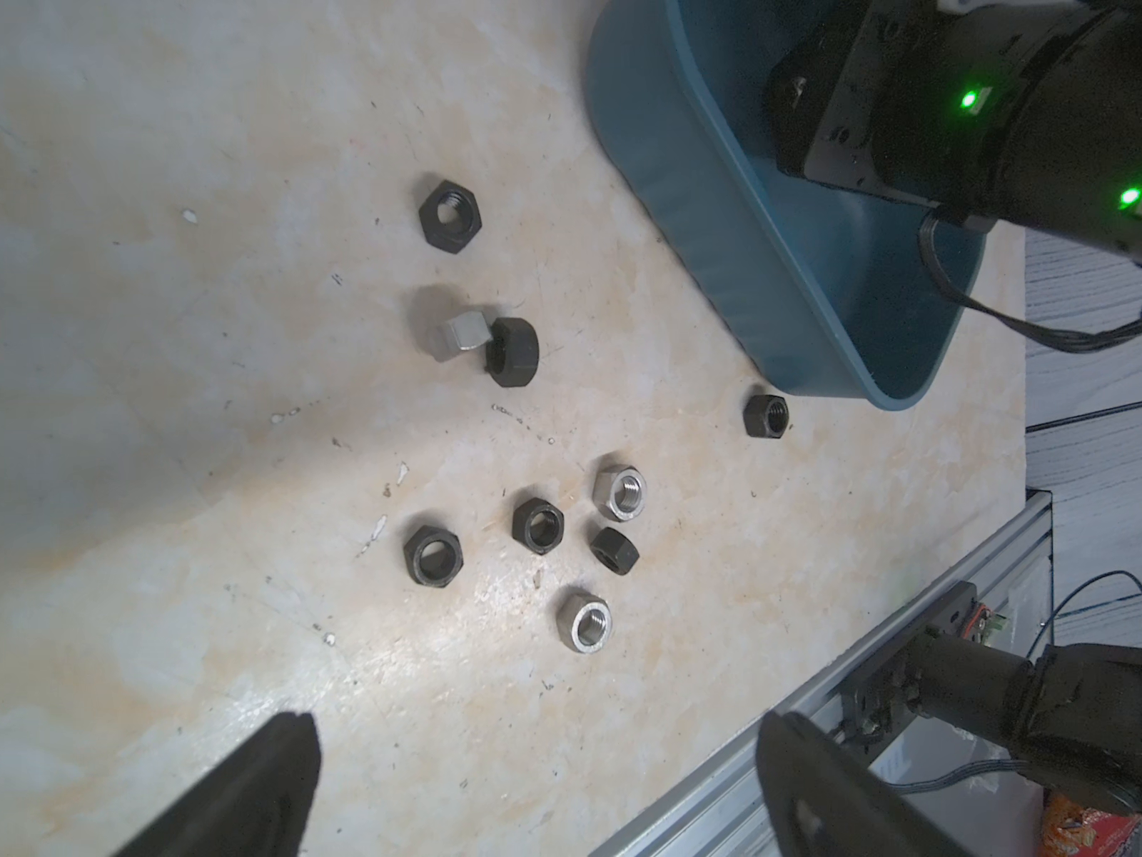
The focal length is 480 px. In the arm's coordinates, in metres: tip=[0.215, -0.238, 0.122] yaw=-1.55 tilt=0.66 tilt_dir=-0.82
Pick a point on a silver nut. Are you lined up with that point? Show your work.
Silver nut: at (585, 614)
Going straight down, the gripper lands at: (386, 577)
Gap right in the picture: about 0.093 m
Gap up in the picture: about -0.030 m
Picture right, in the arm's axes = (cos(yaw), sin(yaw)) = (cos(-1.55), sin(-1.55)) = (0.021, -1.000)
Picture up, in the arm's axes = (-sin(yaw), cos(yaw)) = (1.000, 0.021)
Move = gap right * picture right + gap up * picture up = 0.093 * (0.021, -1.000) + (-0.030) * (1.000, 0.021) = (-0.028, -0.094) m
New position = tip + move = (0.215, -0.238) + (-0.028, -0.094) = (0.187, -0.332) m
Distance to move = sqrt((-0.028)^2 + (-0.094)^2) = 0.098 m
Lined up (within 0.02 m)? 0.098 >= 0.02, so no
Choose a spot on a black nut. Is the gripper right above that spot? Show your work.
Black nut: at (452, 221)
Going straight down, the gripper lands at: (386, 577)
Gap right in the picture: about 0.026 m
Gap up in the picture: about 0.129 m
Picture right, in the arm's axes = (cos(yaw), sin(yaw)) = (cos(-1.55), sin(-1.55)) = (0.021, -1.000)
Picture up, in the arm's axes = (-sin(yaw), cos(yaw)) = (1.000, 0.021)
Move = gap right * picture right + gap up * picture up = 0.026 * (0.021, -1.000) + 0.129 * (1.000, 0.021) = (0.130, -0.023) m
New position = tip + move = (0.215, -0.238) + (0.130, -0.023) = (0.345, -0.261) m
Distance to move = sqrt(0.130^2 + (-0.023)^2) = 0.132 m
Lined up (within 0.02 m)? 0.132 >= 0.02, so no
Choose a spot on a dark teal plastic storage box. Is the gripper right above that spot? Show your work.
Dark teal plastic storage box: at (799, 293)
Going straight down, the gripper lands at: (386, 577)
Gap right in the picture: about 0.161 m
Gap up in the picture: about 0.108 m
Picture right, in the arm's axes = (cos(yaw), sin(yaw)) = (cos(-1.55), sin(-1.55)) = (0.021, -1.000)
Picture up, in the arm's axes = (-sin(yaw), cos(yaw)) = (1.000, 0.021)
Move = gap right * picture right + gap up * picture up = 0.161 * (0.021, -1.000) + 0.108 * (1.000, 0.021) = (0.111, -0.159) m
New position = tip + move = (0.215, -0.238) + (0.111, -0.159) = (0.326, -0.397) m
Distance to move = sqrt(0.111^2 + (-0.159)^2) = 0.194 m
Lined up (within 0.02 m)? 0.194 >= 0.02, so no
